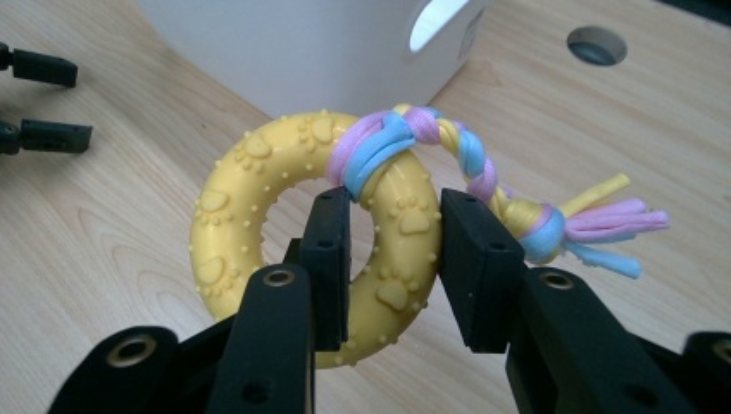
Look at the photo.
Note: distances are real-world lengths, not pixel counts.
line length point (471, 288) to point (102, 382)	6 centimetres
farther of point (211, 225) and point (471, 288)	point (211, 225)
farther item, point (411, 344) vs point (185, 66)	point (185, 66)
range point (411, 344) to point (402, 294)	14 centimetres
